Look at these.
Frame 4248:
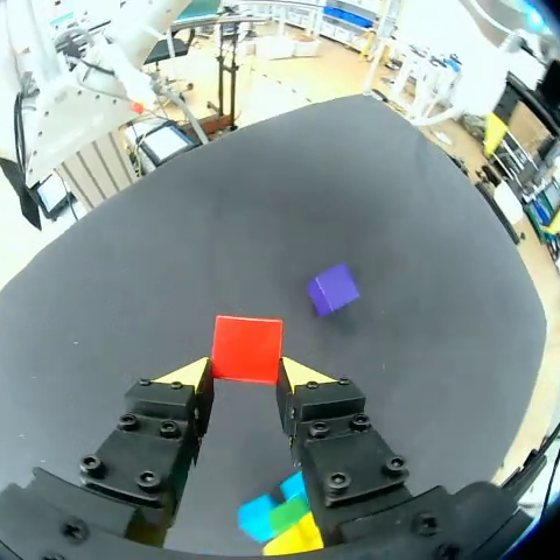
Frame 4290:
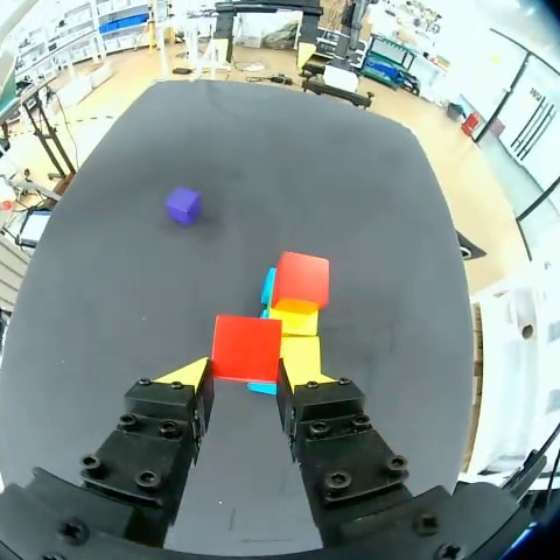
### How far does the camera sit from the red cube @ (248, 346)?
4.2 inches.

